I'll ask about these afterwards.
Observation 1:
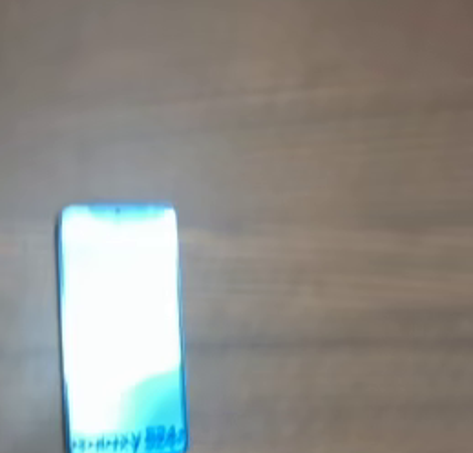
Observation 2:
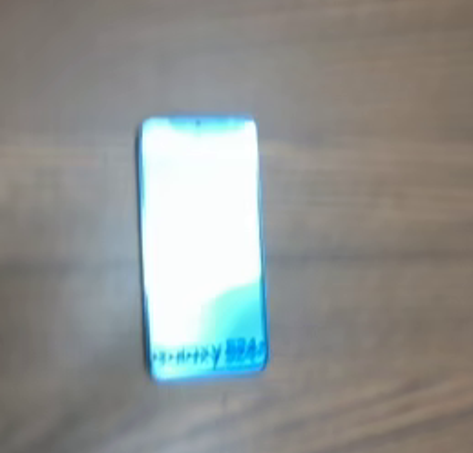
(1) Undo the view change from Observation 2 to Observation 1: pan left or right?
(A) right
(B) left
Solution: B
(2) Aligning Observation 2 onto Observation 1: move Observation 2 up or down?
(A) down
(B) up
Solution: A
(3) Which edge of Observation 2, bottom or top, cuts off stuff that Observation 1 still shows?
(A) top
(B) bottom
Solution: A
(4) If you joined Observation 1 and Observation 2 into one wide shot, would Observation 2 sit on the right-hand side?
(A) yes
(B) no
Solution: B
